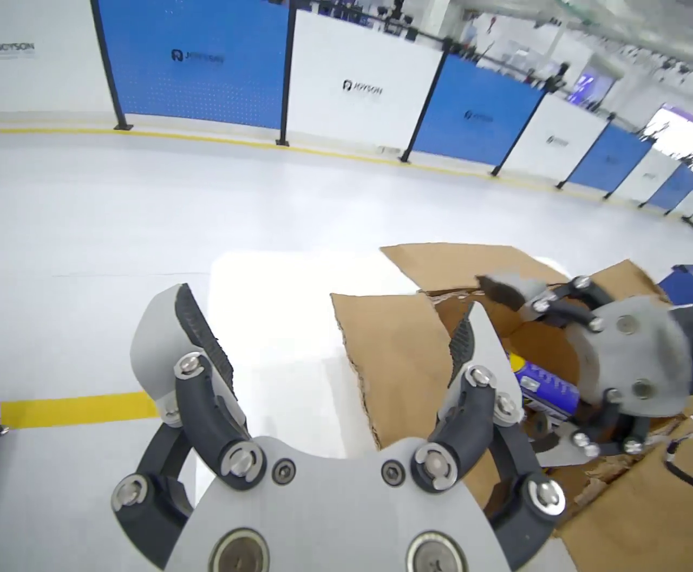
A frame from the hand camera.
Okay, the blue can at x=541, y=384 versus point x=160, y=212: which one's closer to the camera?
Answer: blue can at x=541, y=384
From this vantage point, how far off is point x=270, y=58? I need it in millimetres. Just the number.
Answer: 2072
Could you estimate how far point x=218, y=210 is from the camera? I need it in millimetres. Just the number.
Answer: 1680
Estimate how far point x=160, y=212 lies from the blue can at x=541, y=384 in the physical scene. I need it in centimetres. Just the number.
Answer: 192.9
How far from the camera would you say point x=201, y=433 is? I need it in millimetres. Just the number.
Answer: 68
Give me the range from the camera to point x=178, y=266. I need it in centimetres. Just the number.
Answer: 131.7
